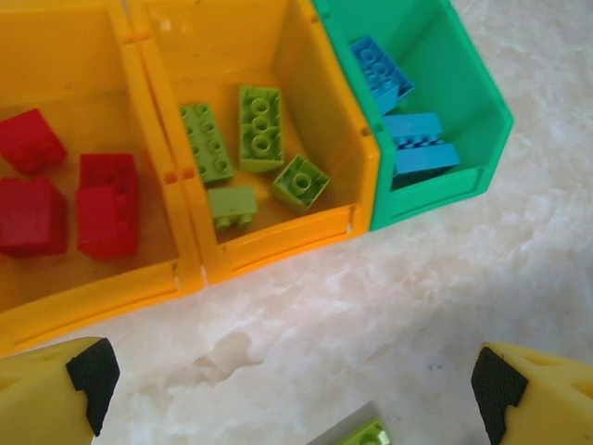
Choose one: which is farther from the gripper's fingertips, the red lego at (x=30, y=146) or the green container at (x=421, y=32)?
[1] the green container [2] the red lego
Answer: [1] the green container
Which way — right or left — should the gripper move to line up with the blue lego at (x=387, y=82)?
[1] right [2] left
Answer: [1] right
